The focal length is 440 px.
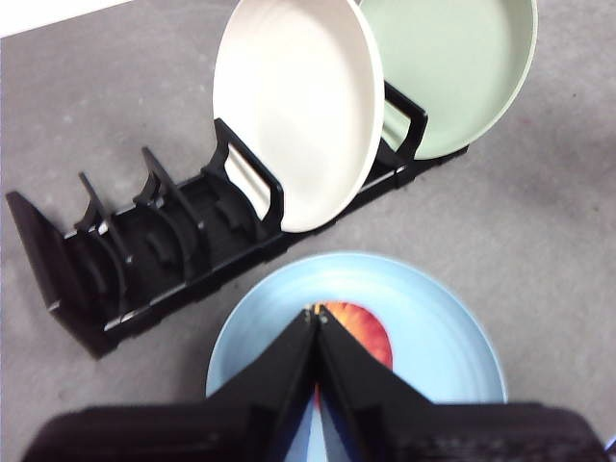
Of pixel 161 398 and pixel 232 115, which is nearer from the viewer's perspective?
pixel 161 398

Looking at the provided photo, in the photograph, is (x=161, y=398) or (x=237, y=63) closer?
(x=161, y=398)

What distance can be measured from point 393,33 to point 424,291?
10.80 inches

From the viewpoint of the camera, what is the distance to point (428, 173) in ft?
1.488

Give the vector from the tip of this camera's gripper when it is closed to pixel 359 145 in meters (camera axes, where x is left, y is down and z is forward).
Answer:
(-0.032, -0.089, 0.183)

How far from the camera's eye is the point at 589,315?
356 mm

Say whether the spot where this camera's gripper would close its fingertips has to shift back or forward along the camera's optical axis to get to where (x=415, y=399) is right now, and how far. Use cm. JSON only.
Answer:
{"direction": "back", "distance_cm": 5.4}

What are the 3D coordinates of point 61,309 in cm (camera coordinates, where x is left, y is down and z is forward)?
(15.8, 4.9, 27.4)

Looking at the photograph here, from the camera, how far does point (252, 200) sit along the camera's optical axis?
0.396m

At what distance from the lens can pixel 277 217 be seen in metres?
0.362

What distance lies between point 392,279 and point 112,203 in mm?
277

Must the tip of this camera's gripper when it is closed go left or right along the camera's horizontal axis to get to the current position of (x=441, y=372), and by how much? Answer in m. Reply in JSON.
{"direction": "right", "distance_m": 0.092}

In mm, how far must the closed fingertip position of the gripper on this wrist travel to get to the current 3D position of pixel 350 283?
233

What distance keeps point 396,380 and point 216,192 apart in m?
0.353

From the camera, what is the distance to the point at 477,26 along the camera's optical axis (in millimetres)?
400

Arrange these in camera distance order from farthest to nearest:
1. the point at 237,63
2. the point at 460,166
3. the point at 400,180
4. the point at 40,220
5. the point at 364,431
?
the point at 460,166
the point at 400,180
the point at 237,63
the point at 40,220
the point at 364,431

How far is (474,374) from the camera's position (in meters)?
0.318

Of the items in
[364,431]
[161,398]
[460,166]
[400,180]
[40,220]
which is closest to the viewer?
[364,431]

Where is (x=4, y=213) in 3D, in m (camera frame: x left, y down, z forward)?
(0.296, -0.018, 0.417)

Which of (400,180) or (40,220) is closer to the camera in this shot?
(40,220)

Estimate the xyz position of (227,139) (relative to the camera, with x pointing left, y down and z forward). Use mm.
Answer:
(77, -81, 385)

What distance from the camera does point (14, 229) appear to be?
0.405 m

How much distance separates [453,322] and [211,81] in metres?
0.411

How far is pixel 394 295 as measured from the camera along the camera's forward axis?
0.358m

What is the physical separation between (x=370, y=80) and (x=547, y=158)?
0.885 feet

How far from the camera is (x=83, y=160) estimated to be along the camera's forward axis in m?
0.462

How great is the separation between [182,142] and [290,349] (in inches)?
16.75
